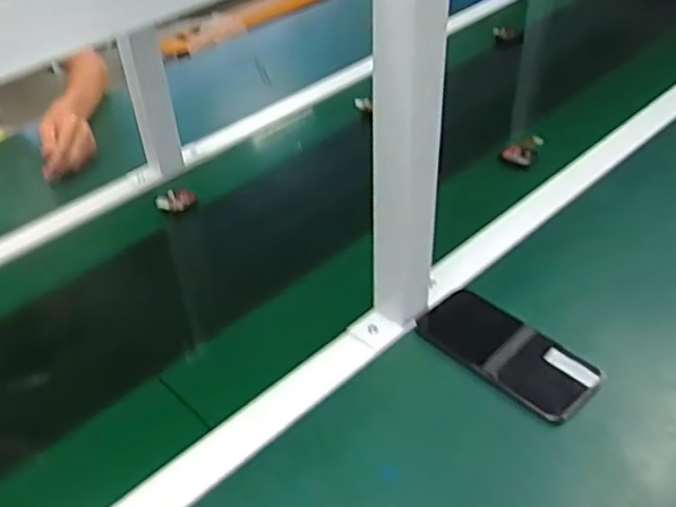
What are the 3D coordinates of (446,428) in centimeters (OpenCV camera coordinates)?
(8.8, 14.6, 55.9)

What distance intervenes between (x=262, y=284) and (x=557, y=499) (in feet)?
2.333

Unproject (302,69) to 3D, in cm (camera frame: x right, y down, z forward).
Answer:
(-11.7, -58.5, 205.4)

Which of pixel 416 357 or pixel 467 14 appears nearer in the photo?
pixel 416 357

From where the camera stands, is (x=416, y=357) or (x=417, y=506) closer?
(x=417, y=506)

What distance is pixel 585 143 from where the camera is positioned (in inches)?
34.09

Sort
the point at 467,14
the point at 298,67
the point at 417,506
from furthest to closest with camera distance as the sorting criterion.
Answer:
the point at 298,67
the point at 467,14
the point at 417,506

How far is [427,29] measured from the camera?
472 millimetres

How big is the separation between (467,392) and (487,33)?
79.7 centimetres

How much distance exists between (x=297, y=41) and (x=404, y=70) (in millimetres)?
1652

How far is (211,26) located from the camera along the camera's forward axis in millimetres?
2455

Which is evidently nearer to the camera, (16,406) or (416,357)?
(416,357)

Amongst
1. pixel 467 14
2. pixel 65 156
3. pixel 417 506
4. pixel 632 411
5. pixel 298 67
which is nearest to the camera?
pixel 417 506

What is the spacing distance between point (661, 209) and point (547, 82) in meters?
0.605

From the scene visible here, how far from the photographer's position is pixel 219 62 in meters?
2.324

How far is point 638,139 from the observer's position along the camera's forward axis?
0.852 meters

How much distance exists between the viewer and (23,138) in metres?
1.045

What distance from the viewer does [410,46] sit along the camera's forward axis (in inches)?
18.86

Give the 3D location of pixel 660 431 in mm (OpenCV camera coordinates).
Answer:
(255, 143, 560)

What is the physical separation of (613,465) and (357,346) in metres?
0.233

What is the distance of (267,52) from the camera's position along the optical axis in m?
2.146

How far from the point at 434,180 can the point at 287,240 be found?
564 mm

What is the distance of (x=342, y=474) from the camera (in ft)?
1.755
